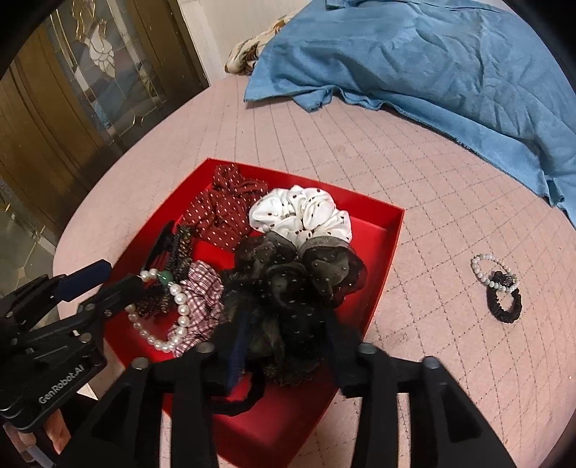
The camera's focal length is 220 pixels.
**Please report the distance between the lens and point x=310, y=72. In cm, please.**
34.8 cm

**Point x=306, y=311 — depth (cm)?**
11.1 cm

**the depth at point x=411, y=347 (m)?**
0.142 m

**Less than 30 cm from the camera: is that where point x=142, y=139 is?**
nope

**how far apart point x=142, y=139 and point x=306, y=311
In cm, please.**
64.4 cm

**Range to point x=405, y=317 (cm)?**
15.6 cm

